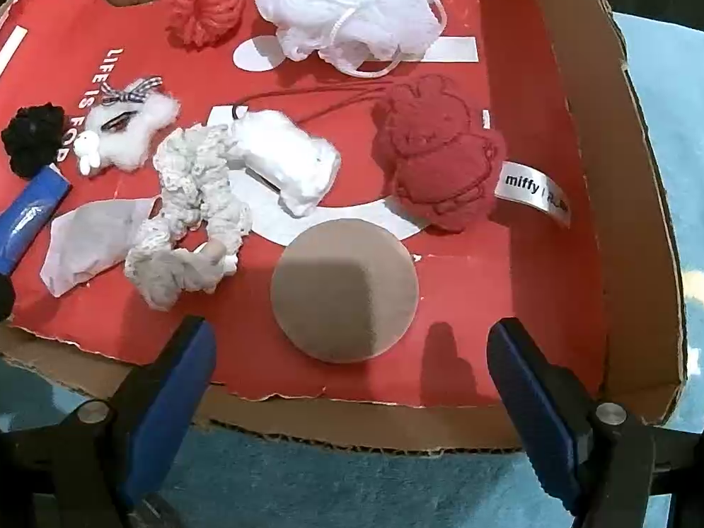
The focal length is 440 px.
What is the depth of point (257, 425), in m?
0.110
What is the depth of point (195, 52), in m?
0.244
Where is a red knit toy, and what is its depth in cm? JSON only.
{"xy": [441, 154], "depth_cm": 15.4}
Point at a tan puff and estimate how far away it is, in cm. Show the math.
Position in the image: (346, 299)
Edges: (272, 306), (417, 277)
Size in the image = √((417 − 272)² + (306 − 277)²) = 148 px
True size ≈ 5.4 cm
Distance = focal length × true size ÷ size in the image = 440 × 5.4 ÷ 148 = 16.1 cm
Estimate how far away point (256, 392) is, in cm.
14.3
